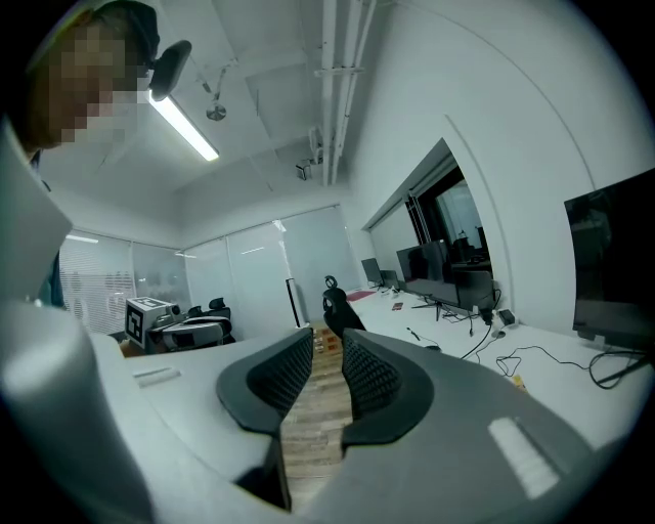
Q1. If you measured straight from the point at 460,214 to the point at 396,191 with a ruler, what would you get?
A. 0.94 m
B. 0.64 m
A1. B

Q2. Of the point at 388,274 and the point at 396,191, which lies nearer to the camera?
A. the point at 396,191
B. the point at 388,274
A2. A

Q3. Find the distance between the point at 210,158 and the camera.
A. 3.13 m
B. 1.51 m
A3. B

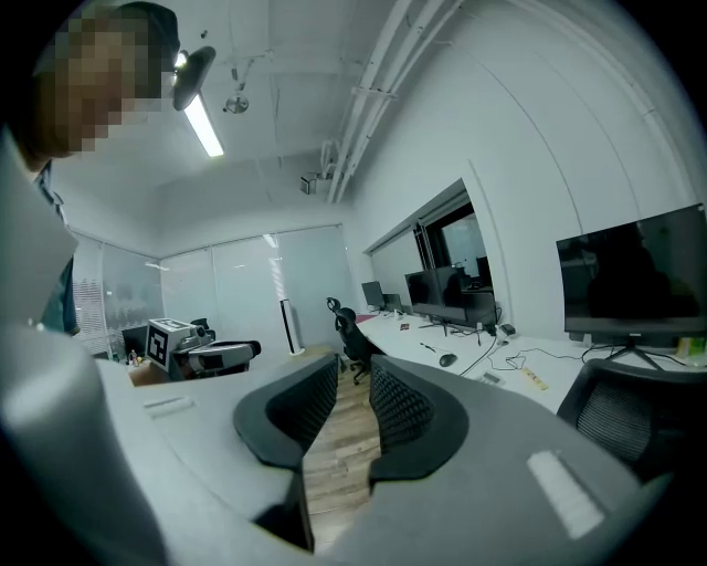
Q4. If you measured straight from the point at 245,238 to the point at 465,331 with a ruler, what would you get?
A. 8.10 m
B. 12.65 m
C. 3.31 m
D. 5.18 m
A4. C

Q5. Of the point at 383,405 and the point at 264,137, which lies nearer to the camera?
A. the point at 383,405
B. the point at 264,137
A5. A

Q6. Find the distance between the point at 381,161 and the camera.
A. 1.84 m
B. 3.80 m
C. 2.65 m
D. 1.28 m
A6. A

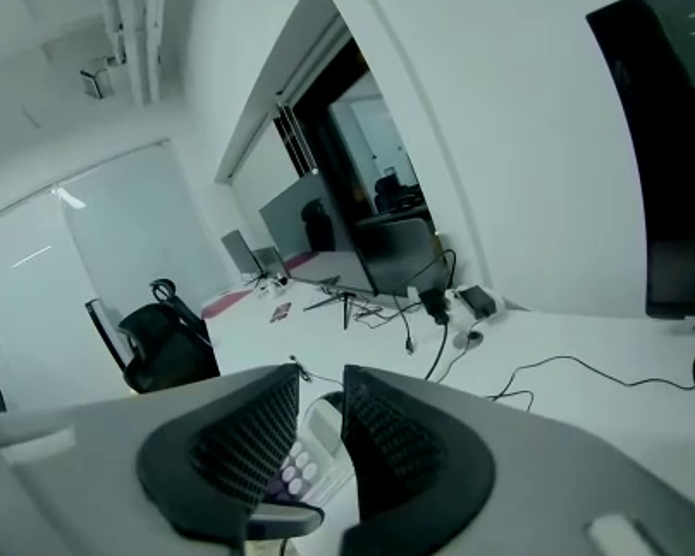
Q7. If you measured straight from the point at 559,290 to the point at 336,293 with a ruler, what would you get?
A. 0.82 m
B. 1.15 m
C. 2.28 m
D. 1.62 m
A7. A

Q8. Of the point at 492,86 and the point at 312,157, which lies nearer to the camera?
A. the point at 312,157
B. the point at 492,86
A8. B

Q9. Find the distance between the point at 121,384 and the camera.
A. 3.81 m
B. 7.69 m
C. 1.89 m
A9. C

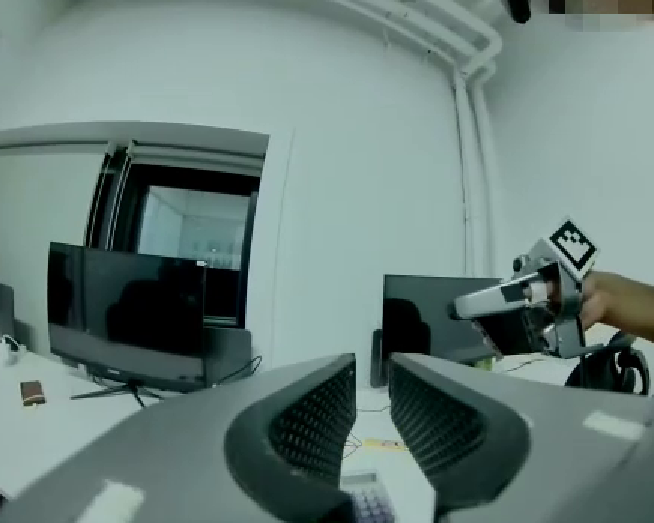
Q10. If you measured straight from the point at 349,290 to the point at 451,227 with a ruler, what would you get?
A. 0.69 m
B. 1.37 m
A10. A

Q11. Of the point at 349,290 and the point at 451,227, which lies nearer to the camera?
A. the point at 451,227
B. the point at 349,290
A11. B

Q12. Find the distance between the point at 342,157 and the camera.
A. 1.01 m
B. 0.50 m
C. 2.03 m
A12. A

